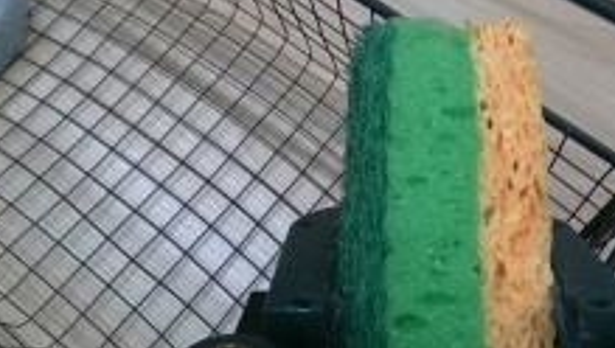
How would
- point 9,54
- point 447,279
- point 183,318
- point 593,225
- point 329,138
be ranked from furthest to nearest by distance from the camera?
point 9,54 > point 329,138 > point 183,318 > point 593,225 > point 447,279

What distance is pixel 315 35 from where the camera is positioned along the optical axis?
255 mm

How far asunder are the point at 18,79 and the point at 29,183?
0.049 metres

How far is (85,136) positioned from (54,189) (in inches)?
0.93

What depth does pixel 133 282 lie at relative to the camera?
0.219 meters

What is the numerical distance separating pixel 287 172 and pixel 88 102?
0.087 metres

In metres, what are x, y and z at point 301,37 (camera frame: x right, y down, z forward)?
(-0.001, -0.055, 0.255)

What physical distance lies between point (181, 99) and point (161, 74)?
0.015 m

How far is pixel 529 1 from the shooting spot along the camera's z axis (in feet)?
0.831

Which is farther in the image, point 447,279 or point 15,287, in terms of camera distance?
point 15,287

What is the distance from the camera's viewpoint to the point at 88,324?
21.4cm

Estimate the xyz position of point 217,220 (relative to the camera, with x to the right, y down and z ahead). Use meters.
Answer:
(-0.032, 0.017, 0.225)

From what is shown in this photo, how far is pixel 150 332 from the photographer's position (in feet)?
0.690

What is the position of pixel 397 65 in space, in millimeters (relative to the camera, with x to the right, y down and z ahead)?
(12, -14, 82)

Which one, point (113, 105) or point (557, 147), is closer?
point (557, 147)

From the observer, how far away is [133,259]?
0.222 meters

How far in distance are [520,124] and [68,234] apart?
19.1 centimetres

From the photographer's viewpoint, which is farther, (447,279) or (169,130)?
(169,130)

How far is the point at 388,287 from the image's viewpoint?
0.072 m

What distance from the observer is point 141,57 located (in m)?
0.260

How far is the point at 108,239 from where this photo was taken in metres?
0.226

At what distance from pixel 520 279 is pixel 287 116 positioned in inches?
6.80

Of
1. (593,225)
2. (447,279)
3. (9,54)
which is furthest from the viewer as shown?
(9,54)
